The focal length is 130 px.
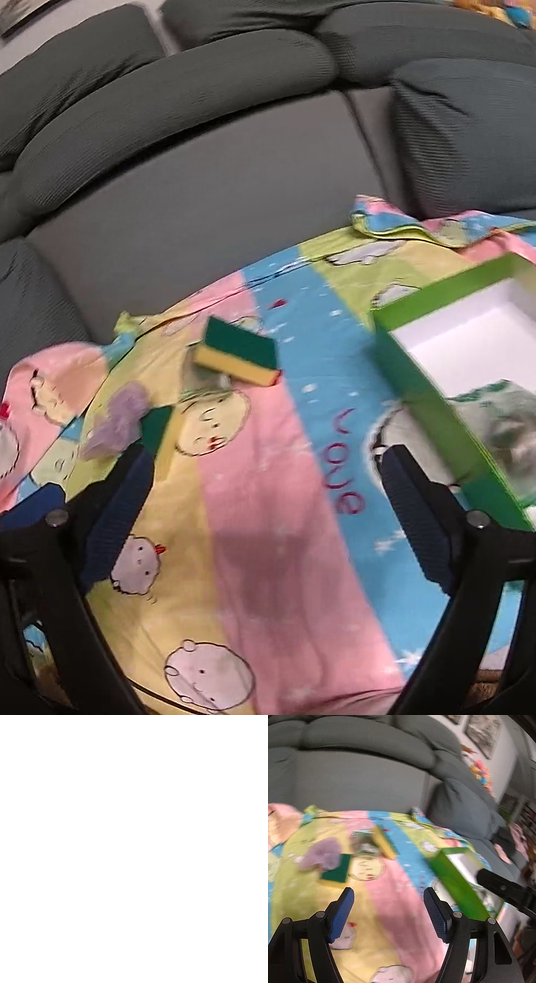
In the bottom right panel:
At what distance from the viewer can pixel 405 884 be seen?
1.035ft

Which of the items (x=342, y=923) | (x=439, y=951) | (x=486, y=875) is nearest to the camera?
(x=342, y=923)

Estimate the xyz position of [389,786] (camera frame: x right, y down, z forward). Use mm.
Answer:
(-59, -333, 614)

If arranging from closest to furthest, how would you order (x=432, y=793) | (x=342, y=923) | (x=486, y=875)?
(x=342, y=923) < (x=486, y=875) < (x=432, y=793)

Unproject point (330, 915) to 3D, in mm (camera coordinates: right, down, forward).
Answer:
(-45, 42, 63)

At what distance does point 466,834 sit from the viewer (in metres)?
0.843

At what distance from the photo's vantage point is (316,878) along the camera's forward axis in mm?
243

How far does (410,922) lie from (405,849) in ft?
0.858

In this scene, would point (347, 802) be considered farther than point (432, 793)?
No

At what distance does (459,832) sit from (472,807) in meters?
0.210

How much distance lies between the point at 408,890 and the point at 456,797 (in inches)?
24.64

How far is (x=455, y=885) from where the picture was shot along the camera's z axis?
0.324 meters

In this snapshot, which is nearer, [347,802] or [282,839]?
[282,839]

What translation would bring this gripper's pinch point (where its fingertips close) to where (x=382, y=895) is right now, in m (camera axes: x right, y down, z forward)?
(-0.032, 0.065, 0.145)

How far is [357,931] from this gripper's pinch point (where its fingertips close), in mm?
144

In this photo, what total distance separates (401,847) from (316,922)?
403 millimetres

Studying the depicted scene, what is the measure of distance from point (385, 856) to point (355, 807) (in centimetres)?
35.5

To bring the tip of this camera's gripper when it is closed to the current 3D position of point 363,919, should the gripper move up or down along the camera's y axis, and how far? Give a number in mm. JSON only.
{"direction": "down", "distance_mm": 98}

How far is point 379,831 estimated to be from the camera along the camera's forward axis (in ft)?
1.062

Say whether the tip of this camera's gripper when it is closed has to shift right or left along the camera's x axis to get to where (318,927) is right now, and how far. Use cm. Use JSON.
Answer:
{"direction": "left", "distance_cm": 3.4}

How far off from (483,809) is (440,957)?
3.478 ft

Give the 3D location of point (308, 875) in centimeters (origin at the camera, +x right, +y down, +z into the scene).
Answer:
(-22.3, 6.2, 23.9)

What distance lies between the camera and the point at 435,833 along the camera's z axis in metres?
0.641

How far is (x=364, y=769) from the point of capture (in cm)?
50.7

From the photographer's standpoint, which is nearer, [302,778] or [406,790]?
[302,778]

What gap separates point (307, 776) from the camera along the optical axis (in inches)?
14.91

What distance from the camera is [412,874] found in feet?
1.163
